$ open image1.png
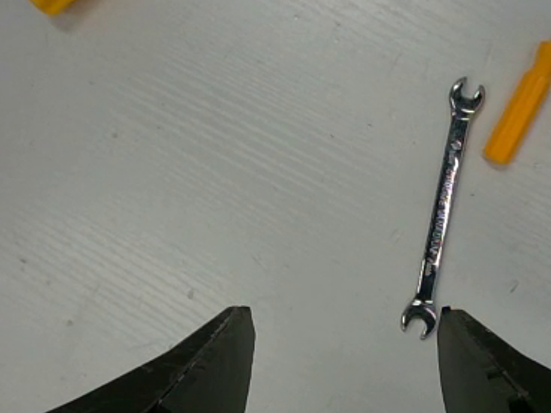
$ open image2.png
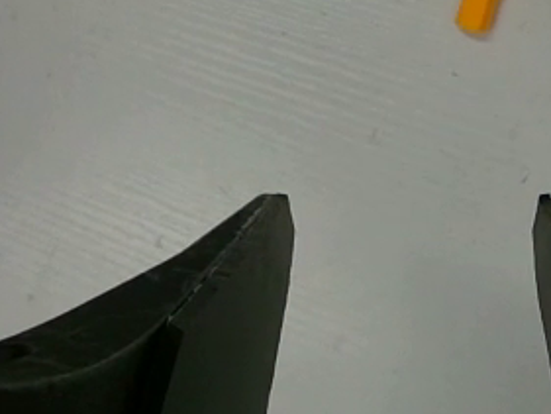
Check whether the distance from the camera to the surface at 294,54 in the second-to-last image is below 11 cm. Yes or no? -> No
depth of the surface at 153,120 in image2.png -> Roughly 29.6 cm
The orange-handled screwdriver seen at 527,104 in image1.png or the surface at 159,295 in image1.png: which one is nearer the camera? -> The orange-handled screwdriver seen at 527,104 in image1.png
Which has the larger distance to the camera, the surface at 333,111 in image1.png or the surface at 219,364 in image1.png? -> The surface at 333,111 in image1.png
